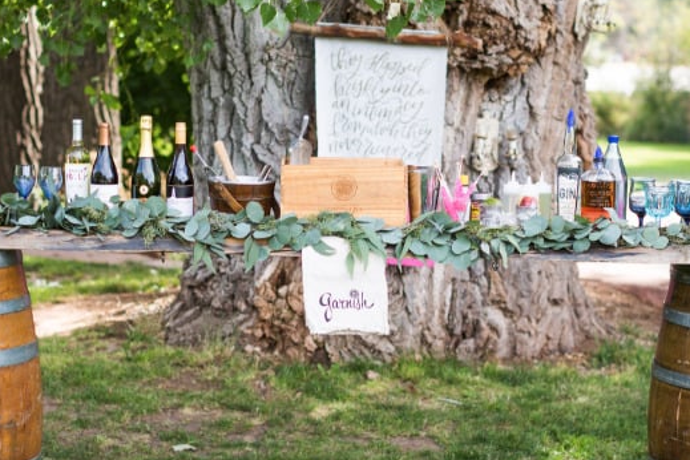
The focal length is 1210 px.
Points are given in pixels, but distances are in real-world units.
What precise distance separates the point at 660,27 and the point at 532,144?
43172 mm

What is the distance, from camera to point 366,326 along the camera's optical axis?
363cm

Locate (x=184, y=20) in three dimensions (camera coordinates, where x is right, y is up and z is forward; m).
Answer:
(-0.88, 1.14, 6.63)

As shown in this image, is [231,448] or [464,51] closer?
[231,448]

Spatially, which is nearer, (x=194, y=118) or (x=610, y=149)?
(x=610, y=149)

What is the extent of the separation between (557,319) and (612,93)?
25.6 meters

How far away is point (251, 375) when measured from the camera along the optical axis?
6.36 metres

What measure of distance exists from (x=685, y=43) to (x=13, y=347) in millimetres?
35635

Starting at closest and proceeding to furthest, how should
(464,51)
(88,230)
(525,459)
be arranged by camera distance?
(88,230) < (525,459) < (464,51)

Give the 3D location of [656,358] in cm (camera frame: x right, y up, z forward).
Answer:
(99, -41, 387)

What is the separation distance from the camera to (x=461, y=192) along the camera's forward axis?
152 inches

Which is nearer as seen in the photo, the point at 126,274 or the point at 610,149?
the point at 610,149

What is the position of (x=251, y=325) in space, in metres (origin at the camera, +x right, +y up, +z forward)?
(-0.51, -0.52, 6.69)

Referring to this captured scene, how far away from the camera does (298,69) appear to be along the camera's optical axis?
21.4 ft

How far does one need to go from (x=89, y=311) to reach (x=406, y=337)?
7.87 feet

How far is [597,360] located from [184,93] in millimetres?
7284

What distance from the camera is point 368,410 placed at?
5.85 metres

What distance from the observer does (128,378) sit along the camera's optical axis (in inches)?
250

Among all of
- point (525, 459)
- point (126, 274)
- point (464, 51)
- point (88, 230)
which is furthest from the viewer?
point (126, 274)

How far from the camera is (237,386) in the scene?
6210 millimetres

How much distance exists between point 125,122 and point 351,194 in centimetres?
1014

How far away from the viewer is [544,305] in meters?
6.99

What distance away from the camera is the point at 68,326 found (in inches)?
297
